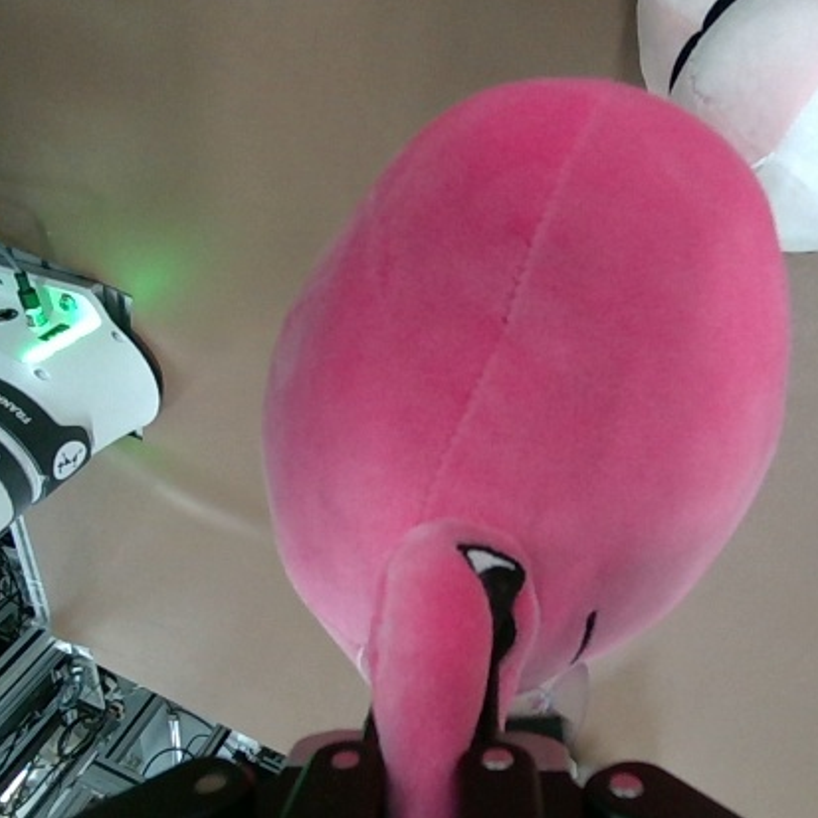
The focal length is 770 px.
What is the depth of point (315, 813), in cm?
10.5
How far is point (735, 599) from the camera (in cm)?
66.5
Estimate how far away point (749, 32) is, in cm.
28.6
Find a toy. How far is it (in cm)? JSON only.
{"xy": [531, 359], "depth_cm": 15.5}
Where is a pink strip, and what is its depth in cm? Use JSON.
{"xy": [434, 715], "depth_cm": 12.0}
